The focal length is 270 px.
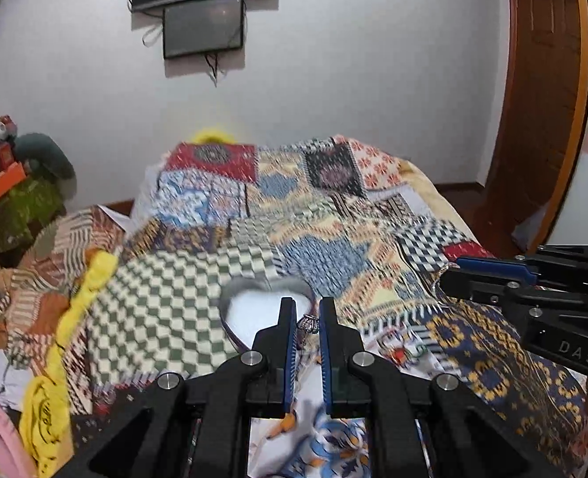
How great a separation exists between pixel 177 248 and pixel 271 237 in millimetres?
146

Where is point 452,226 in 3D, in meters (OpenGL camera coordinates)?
(0.303, 0.024, -0.457)

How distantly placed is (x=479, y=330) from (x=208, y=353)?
292 millimetres

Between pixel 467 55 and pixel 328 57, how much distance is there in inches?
41.44

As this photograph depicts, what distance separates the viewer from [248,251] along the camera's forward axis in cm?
36.2

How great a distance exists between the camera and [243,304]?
0.28 metres

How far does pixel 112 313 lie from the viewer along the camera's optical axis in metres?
0.26

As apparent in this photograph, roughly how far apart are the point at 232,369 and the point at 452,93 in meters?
2.04

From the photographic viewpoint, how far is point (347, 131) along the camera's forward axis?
4.906 feet

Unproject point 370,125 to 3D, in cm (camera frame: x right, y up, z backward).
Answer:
(45.6, 68.8, -149.7)

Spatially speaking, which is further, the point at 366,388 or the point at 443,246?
the point at 443,246

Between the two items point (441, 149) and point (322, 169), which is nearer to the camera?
point (322, 169)

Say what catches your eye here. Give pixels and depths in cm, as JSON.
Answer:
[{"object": "small silver earring", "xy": [307, 324], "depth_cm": 25.7}, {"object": "purple heart-shaped tin", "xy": [247, 302], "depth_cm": 28.3}, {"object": "yellow cloth", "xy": [88, 289], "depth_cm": 39.1}]

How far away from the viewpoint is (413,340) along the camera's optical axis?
226 millimetres

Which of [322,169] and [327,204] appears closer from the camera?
[327,204]

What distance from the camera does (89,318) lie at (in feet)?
0.87

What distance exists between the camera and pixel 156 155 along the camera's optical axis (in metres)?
1.31

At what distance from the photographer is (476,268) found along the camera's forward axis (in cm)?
14.2
